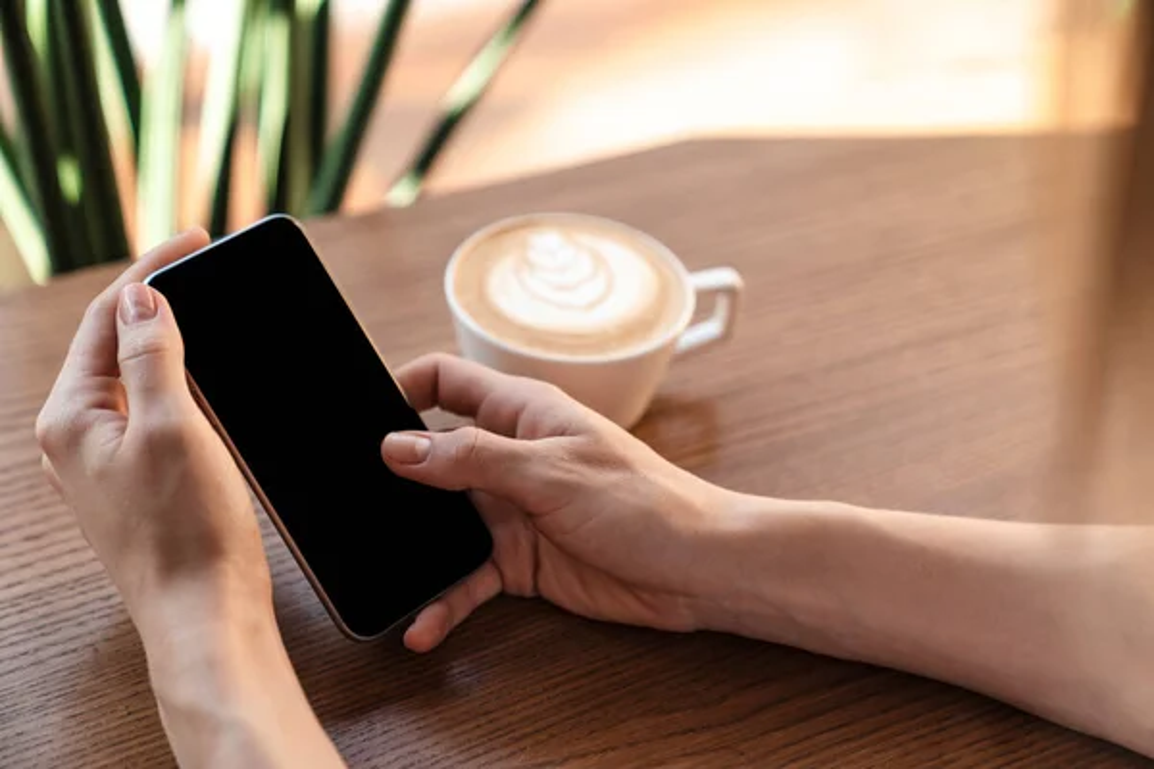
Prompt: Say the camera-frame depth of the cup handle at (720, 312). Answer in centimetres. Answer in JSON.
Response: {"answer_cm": 74.5}

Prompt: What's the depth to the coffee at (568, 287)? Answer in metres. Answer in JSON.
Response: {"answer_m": 0.712}

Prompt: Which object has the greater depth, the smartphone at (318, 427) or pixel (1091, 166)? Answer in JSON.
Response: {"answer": "smartphone at (318, 427)"}

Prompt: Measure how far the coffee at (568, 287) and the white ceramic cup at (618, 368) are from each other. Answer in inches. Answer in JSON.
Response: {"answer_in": 1.8}

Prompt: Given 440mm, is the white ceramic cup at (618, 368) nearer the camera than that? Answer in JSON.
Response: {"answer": false}

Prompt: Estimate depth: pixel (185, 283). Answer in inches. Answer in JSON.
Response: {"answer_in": 24.3}

